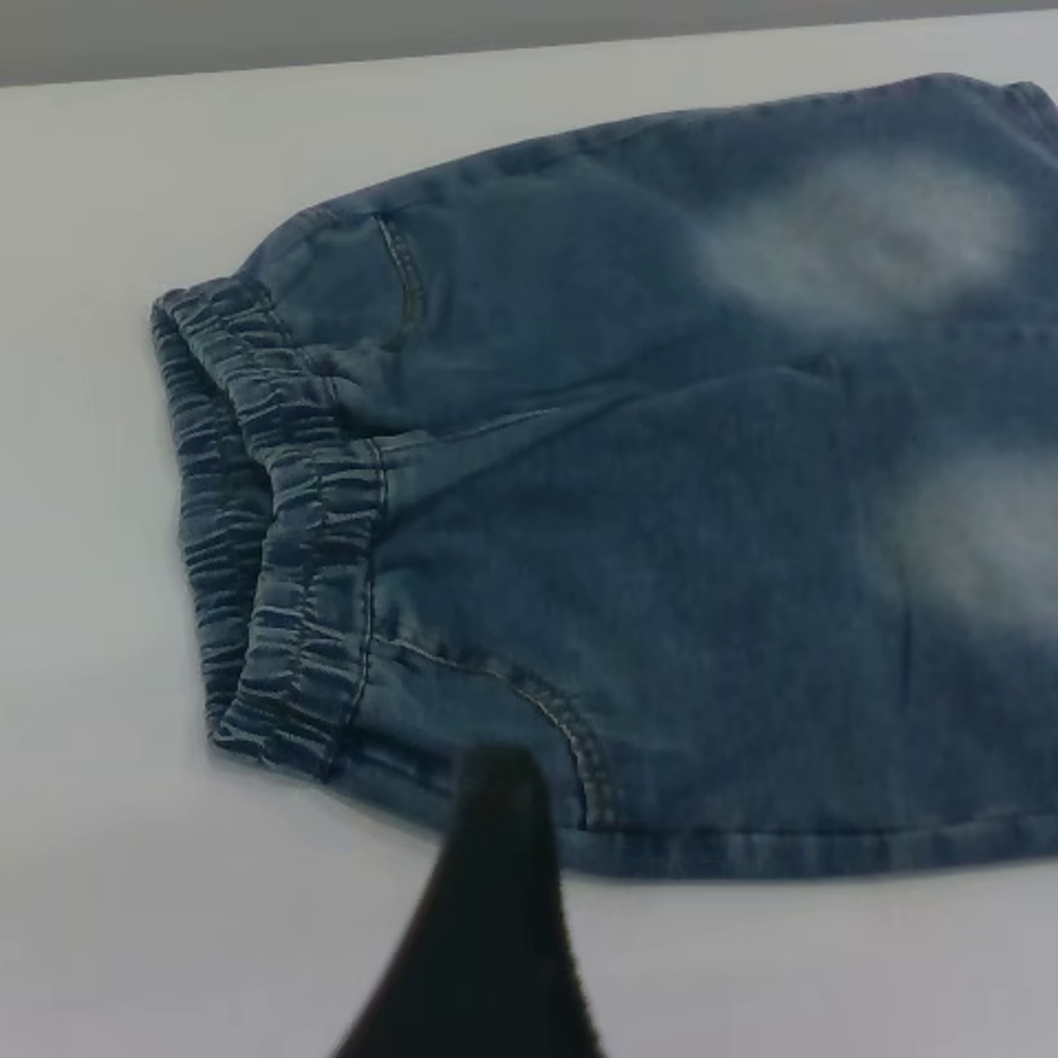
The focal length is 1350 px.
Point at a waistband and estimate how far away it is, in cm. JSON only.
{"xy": [276, 554], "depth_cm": 49.1}
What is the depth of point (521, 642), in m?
0.486
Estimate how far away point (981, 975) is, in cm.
43.7
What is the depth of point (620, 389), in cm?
55.8
